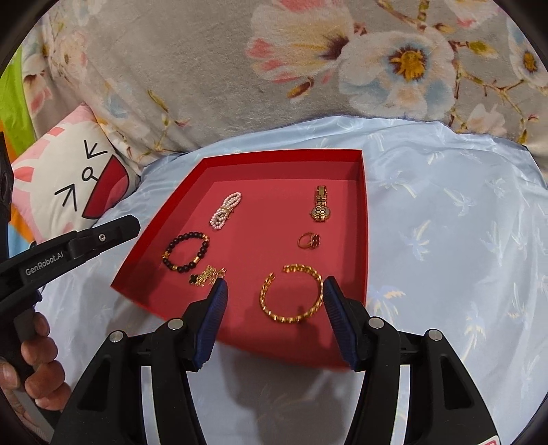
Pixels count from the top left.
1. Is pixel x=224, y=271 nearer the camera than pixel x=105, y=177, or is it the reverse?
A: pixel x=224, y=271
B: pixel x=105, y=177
A: pixel x=224, y=271
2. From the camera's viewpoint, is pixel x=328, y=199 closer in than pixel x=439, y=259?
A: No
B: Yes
A: No
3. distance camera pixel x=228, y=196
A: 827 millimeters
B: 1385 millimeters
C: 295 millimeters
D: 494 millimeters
C: 295 millimeters
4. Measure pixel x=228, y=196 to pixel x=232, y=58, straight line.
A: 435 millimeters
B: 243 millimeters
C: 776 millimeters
B: 243 millimeters
